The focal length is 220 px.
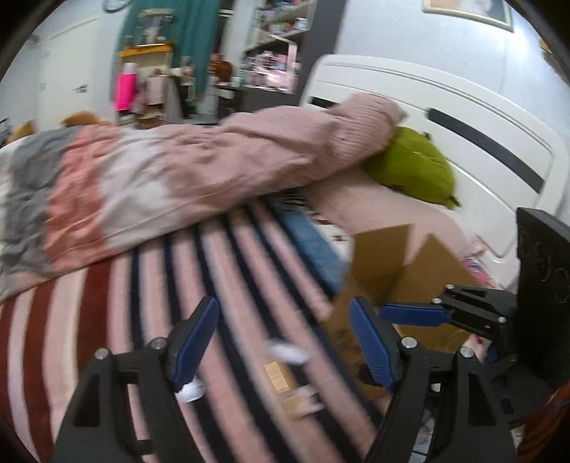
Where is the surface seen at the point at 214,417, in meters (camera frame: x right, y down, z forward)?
(-0.086, 0.219, 0.196)

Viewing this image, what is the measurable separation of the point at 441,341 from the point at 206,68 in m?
2.951

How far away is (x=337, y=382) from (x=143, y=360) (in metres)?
0.287

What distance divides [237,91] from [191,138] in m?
1.022

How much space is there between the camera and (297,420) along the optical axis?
0.211m

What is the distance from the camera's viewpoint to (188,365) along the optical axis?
0.237ft

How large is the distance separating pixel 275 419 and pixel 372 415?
0.139 m

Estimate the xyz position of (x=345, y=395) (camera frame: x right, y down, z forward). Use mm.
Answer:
(88, 220, 245)

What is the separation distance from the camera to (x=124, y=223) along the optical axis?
0.345 meters

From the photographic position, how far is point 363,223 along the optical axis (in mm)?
504

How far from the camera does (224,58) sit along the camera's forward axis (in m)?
1.944

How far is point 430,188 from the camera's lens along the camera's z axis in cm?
54.8

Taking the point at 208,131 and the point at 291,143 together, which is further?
the point at 208,131

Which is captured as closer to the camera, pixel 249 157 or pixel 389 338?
pixel 389 338

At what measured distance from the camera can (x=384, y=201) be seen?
566 millimetres

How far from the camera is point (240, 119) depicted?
0.548 m

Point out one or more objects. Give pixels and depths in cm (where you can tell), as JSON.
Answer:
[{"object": "open cardboard box", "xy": [417, 274], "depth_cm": 30.3}, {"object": "white headboard", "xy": [463, 118]}, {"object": "green cushion", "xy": [413, 171], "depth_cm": 55.4}, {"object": "tan carton", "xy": [285, 388], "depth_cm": 24.7}, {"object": "striped blanket", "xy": [150, 296], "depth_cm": 31.3}]

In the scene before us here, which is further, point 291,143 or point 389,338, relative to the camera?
point 291,143
